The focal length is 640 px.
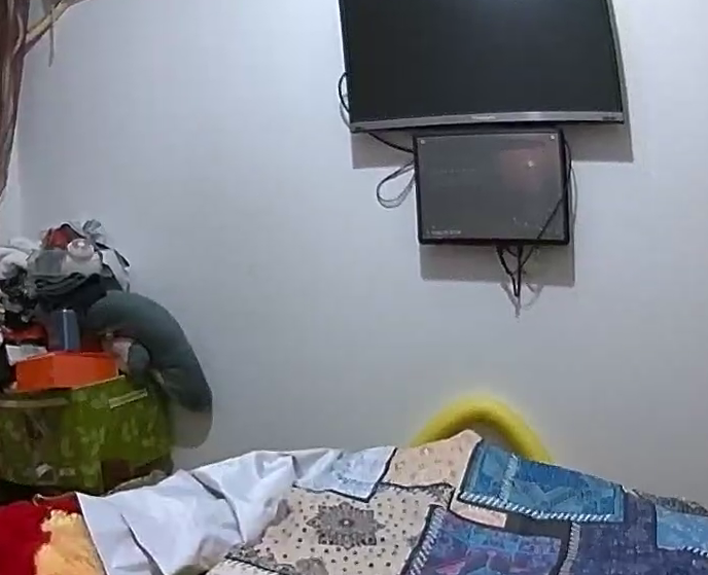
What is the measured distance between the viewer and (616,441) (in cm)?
159.4

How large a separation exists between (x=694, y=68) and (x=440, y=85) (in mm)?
708

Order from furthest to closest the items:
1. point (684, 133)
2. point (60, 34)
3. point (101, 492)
1. point (60, 34)
2. point (101, 492)
3. point (684, 133)

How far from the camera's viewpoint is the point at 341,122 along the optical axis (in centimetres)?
181.8

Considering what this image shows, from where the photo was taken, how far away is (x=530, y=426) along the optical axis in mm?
1680

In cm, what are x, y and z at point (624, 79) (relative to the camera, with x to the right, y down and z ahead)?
(73.1, -58.1, 153.4)

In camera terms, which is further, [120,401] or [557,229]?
[120,401]

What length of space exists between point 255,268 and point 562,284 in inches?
35.84

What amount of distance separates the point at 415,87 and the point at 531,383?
2.796 feet

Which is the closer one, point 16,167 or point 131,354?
point 131,354

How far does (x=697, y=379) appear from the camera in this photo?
150.9 cm

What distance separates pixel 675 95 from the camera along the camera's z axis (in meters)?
1.489

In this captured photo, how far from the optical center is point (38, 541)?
72.3 centimetres

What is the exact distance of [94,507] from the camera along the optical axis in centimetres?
80.4

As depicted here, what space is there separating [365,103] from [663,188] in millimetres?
828

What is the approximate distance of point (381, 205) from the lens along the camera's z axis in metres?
1.797

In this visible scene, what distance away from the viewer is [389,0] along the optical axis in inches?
66.16

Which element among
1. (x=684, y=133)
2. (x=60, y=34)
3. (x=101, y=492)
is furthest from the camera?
(x=60, y=34)

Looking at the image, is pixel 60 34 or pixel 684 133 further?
pixel 60 34

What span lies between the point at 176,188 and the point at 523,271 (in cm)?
112.1

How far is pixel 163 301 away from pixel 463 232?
3.372 feet

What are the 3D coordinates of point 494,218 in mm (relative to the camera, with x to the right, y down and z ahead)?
(365, -186, 1618)

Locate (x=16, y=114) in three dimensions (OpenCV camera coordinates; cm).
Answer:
(-129.4, -75.3, 221.6)
